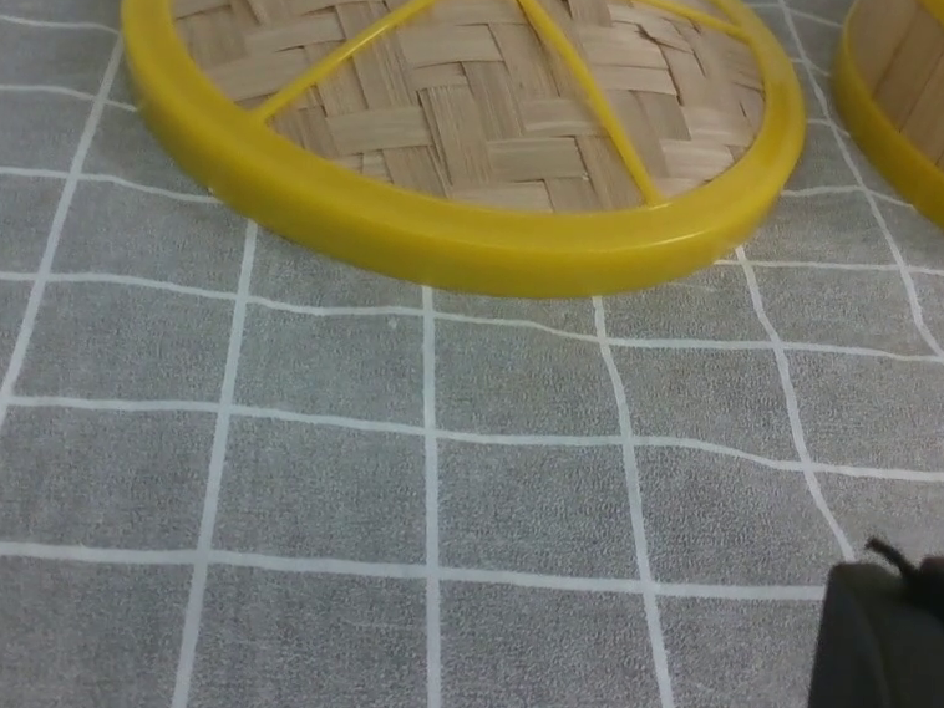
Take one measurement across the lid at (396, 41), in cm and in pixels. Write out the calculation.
Real size ≈ 18.9 cm
Opposite edges: (174, 13), (763, 88)
Size in the image = √((763 − 174)² + (88 − 13)²) = 594 px
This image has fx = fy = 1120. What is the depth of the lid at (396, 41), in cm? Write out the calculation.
Distance = focal length × real size ÷ size in the image = 1120 × 18.9 ÷ 594 = 35.6 cm
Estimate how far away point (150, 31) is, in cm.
32.4
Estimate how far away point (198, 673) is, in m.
0.213
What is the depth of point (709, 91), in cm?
35.9
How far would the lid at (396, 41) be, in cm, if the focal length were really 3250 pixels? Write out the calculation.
Distance = focal length × real size ÷ size in the image = 3250 × 18.9 ÷ 594 = 103.4 cm
